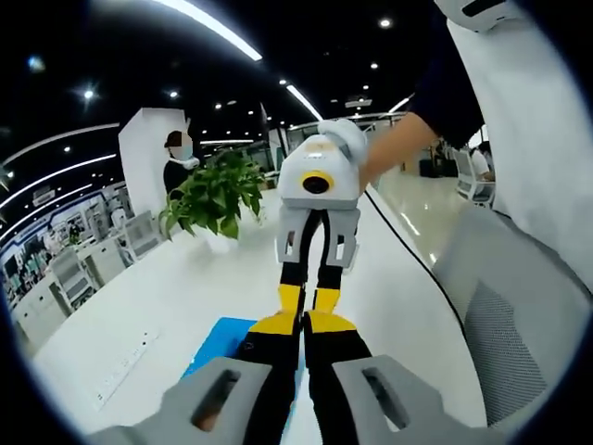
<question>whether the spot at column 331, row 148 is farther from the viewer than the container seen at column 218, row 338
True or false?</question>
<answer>False.</answer>
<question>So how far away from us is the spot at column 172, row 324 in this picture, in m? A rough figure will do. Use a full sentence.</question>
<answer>Measured from the camera, the spot at column 172, row 324 is 0.33 metres away.</answer>
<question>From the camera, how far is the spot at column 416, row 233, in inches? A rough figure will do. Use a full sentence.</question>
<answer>The distance from the camera to the spot at column 416, row 233 is 89 inches.</answer>
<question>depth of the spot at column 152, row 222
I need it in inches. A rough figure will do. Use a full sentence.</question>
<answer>The distance between the lens and the spot at column 152, row 222 is 82 inches.</answer>
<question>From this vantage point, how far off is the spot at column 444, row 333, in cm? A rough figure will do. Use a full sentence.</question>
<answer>The spot at column 444, row 333 is at a depth of 20 centimetres.</answer>
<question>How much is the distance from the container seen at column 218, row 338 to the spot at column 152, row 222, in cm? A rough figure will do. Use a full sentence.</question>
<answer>The 3D distance between the container seen at column 218, row 338 and the spot at column 152, row 222 comes to 260 centimetres.</answer>
